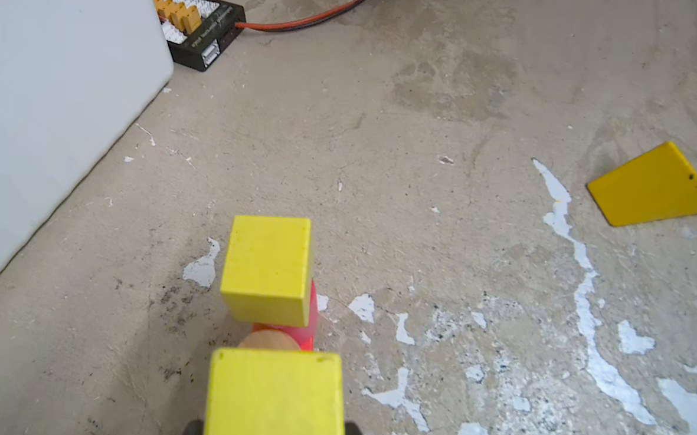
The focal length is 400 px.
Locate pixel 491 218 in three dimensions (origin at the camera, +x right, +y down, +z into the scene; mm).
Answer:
(81, 1, 257)

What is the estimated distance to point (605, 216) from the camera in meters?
0.260

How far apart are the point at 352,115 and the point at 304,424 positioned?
0.794 ft

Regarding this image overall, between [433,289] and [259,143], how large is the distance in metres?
0.150

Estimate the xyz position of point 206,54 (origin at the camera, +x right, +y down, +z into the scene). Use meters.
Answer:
(-0.120, -0.128, 0.318)

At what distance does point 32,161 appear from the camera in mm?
210

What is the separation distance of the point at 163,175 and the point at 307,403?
22.9cm

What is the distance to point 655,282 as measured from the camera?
24.2cm

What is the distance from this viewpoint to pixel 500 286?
0.236m

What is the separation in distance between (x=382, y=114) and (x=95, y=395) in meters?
0.249

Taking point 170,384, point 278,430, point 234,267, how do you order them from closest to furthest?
1. point 278,430
2. point 234,267
3. point 170,384

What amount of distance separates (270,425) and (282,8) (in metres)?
0.365

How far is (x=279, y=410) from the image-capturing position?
0.083 meters

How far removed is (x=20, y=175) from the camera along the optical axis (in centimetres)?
20.6

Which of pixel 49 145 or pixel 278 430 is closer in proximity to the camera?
pixel 278 430

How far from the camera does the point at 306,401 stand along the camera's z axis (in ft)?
0.280

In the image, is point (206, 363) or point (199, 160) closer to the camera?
point (206, 363)

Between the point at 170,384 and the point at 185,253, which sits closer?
the point at 170,384

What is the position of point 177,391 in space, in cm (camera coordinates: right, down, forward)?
(-9.0, 8.6, 19.5)

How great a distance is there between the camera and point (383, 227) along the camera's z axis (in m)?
0.251

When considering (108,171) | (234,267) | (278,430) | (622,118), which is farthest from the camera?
(622,118)

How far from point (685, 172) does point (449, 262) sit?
0.123 m

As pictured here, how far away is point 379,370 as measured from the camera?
0.208 m
